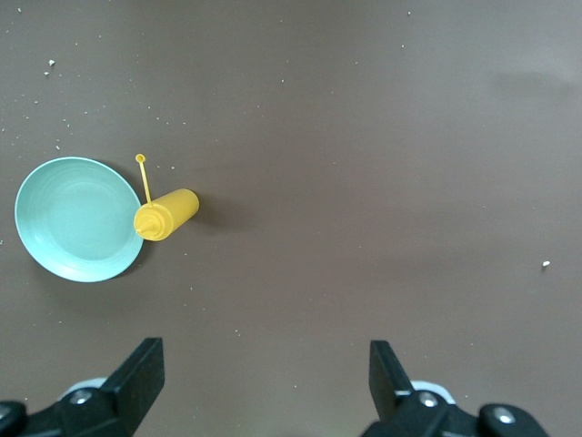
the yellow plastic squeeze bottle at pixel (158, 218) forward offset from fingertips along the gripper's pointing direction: 26.0 cm
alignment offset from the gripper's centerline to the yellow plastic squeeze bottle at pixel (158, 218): Left 14.7 cm, up 3.3 cm
